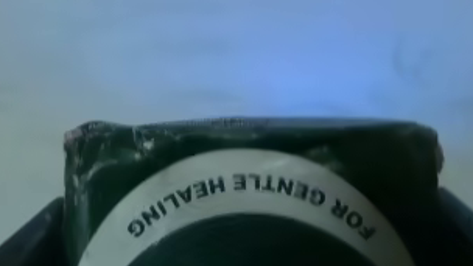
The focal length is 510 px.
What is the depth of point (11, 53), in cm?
18.2
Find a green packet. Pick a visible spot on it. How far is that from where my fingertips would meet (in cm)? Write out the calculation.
Where the fingertips would meet: at (238, 245), depth: about 9.5 cm
Green packet: at (252, 231), depth: about 6.7 cm
Forward = object depth - fingertip depth = 6.7 - 9.5 = -2.8 cm
Right of the fingertips: about 0.2 cm
Down from the fingertips: about -1.2 cm
Total distance = sqrt(forward^2 + right^2 + down^2) = sqrt((-2.8)^2 + 0.2^2 + (-1.2)^2) = 3.1 cm
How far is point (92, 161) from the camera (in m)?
0.07
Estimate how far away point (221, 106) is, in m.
0.18
